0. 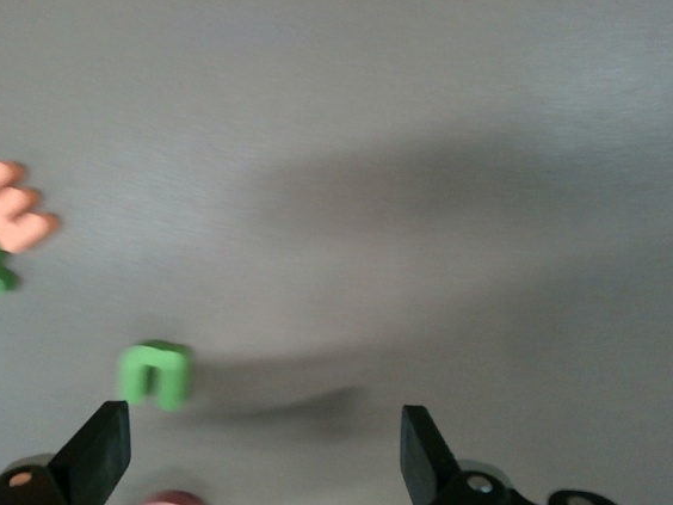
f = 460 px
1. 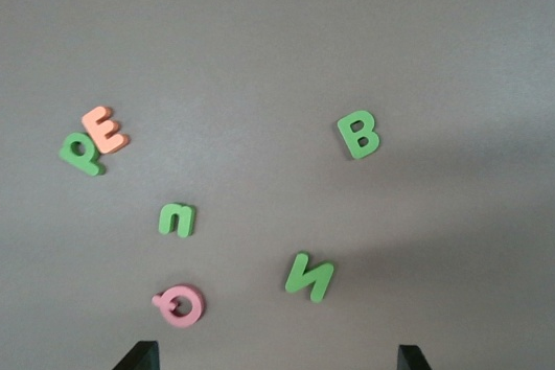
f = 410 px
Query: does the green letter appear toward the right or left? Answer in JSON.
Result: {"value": "right"}
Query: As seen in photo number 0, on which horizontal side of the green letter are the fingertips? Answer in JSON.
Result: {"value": "right"}
